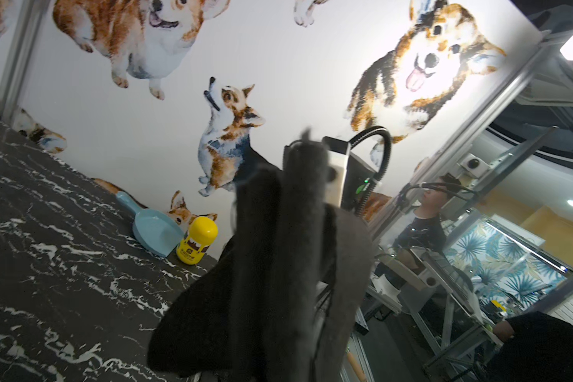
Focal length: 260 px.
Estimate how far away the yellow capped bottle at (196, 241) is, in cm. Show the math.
Actual size ≈ 13.2 cm
Edge pixels: (185, 263), (210, 218)
Size in pixels = √((210 − 185)² + (263 − 218)²) = 51 px
Distance from the camera = focal length × actual size / size in pixels = 260 × 13.2 / 51 = 67.3 cm
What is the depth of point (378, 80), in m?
0.649
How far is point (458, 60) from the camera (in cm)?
62.3
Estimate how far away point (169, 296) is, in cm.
59.4
